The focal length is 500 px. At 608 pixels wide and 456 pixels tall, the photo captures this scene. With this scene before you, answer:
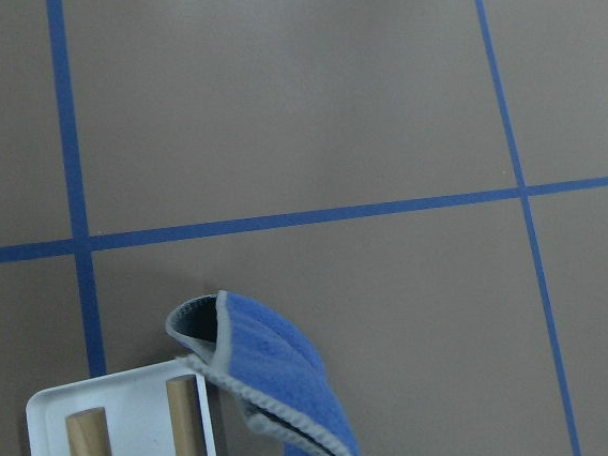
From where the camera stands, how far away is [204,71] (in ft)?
1.265

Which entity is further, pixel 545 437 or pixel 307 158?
pixel 545 437

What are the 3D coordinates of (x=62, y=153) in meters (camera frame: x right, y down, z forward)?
(-0.162, -0.050, 0.336)

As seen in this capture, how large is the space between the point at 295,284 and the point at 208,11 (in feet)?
0.741

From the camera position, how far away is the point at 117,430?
1.052ft

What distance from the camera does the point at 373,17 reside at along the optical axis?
45.7cm

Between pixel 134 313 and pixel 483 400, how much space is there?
11.94 inches

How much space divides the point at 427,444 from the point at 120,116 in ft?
1.146

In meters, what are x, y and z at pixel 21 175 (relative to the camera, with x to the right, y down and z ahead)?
(-0.182, -0.034, 0.325)

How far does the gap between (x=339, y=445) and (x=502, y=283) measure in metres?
0.326

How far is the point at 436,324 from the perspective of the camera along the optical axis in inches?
16.85

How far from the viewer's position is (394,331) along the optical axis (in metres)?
0.412

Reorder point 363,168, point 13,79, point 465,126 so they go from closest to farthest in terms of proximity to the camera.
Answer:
point 13,79 → point 363,168 → point 465,126

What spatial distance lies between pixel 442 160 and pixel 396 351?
0.181 metres

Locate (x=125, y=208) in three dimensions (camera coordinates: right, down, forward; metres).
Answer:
(-0.123, -0.014, 0.347)

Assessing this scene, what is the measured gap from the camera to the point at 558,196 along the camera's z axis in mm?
512

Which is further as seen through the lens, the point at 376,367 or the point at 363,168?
the point at 363,168

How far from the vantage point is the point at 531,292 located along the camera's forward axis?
47.6cm

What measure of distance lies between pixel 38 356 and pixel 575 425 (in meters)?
0.467

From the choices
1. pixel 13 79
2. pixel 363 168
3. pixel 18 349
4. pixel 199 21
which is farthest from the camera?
pixel 363 168

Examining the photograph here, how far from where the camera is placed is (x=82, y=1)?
0.359 meters

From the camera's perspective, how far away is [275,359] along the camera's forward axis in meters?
0.218

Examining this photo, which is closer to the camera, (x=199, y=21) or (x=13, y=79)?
(x=13, y=79)
